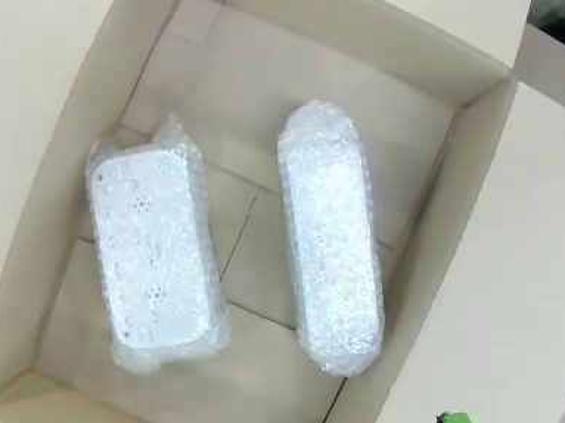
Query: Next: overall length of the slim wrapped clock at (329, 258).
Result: around 7.2 inches
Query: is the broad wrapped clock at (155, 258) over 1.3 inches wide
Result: yes
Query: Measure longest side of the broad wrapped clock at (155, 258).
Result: around 6.0 inches
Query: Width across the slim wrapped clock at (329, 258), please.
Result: around 2.2 inches
